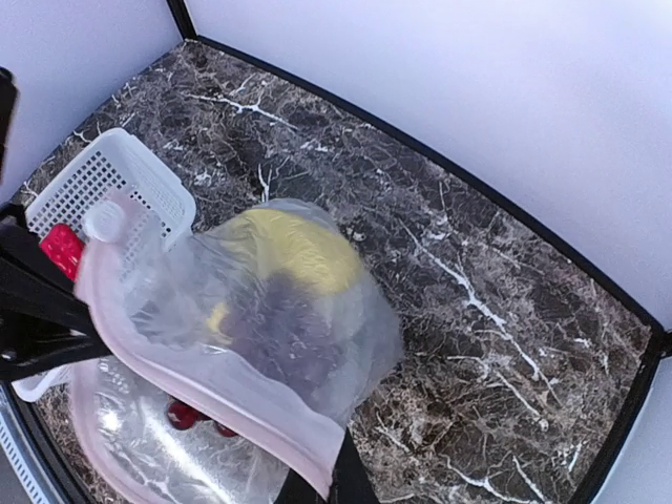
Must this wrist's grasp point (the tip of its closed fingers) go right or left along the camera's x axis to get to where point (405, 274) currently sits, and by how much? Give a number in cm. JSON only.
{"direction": "right", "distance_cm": 10.1}

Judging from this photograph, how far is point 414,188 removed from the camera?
0.498 m

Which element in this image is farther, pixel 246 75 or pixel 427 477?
pixel 246 75

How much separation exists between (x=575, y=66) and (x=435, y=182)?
26.3cm

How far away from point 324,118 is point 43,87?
0.609 metres

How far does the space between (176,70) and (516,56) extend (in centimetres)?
65.9

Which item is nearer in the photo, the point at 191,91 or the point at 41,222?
the point at 41,222

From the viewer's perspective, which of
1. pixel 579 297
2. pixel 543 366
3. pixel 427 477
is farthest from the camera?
pixel 579 297

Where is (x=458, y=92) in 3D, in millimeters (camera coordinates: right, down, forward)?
(173, -210, 419)

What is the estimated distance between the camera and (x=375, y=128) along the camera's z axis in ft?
1.796

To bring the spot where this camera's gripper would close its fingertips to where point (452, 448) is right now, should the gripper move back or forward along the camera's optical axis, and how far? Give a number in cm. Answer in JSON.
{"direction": "forward", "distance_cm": 26.6}

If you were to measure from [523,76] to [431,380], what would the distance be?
36.9 centimetres

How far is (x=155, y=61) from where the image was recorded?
69.6 cm

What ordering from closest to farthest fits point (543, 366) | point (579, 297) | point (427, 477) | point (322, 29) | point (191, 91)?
point (427, 477)
point (543, 366)
point (579, 297)
point (322, 29)
point (191, 91)

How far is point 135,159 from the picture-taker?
1.487ft

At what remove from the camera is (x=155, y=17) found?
26.12 inches

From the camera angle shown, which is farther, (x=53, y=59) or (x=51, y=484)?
(x=53, y=59)

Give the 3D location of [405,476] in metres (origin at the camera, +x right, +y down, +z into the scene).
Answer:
(0.091, 0.256, 0.352)

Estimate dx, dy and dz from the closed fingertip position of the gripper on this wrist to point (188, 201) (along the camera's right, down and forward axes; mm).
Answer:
(-159, -112, 299)

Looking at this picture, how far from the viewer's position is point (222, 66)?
2.136ft

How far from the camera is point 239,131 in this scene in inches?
22.36

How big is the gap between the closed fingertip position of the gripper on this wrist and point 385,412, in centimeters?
32.7

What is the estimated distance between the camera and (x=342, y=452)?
76mm

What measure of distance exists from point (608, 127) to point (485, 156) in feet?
0.638

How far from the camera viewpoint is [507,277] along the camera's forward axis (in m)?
0.435

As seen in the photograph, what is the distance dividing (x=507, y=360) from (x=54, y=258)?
0.639 m

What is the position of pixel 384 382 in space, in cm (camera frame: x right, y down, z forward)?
(6.8, 15.1, 39.9)
